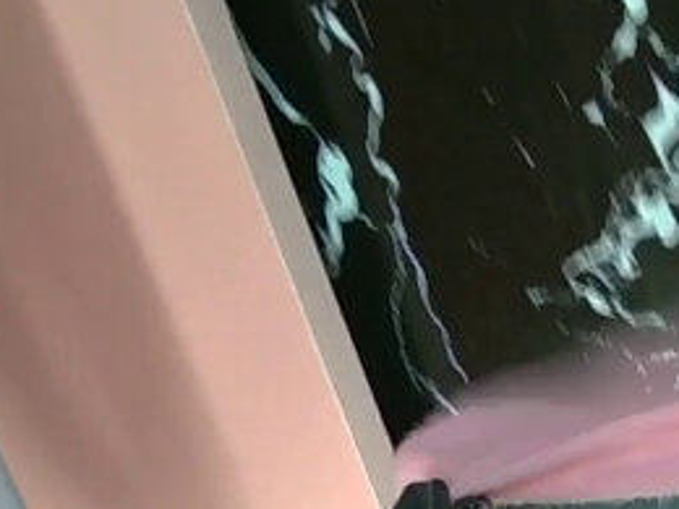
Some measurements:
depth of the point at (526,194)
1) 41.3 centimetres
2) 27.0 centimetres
2)
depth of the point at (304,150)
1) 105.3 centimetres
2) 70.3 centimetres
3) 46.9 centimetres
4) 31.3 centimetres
4)
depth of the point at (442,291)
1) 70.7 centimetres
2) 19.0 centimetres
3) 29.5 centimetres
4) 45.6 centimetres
3)
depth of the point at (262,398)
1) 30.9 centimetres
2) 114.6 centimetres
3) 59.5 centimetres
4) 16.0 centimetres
1)
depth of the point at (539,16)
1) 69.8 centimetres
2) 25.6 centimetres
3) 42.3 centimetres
2)
